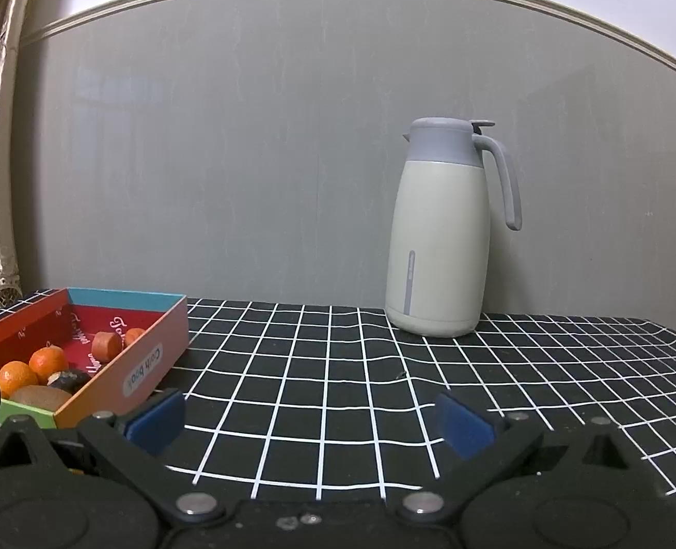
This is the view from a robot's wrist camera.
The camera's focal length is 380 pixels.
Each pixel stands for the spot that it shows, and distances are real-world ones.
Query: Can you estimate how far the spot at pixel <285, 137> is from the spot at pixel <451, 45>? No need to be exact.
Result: 0.30m.
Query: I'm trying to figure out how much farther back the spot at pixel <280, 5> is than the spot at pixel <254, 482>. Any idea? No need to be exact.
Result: 0.29m.
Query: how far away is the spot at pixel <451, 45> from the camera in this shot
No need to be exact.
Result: 0.50m.
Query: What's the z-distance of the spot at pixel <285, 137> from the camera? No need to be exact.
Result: 0.54m.
